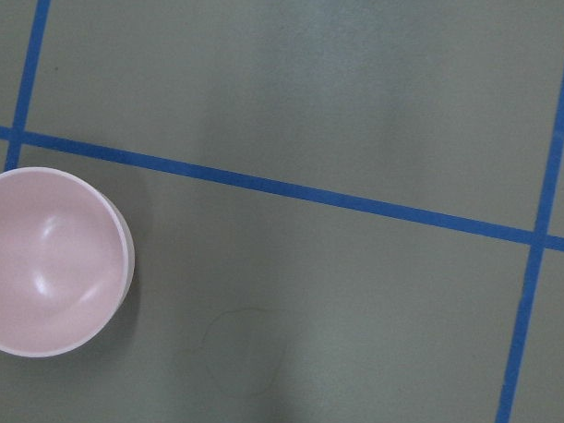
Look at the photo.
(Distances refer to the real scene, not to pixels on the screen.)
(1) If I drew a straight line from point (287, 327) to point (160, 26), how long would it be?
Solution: 24.8 centimeters
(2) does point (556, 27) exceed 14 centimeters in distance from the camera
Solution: yes
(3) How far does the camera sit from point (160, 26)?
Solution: 32.2 centimeters
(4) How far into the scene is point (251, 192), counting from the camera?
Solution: 32.2 centimeters
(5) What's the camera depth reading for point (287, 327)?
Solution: 32.2 centimeters
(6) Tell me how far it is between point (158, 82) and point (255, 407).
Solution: 25.8 centimeters
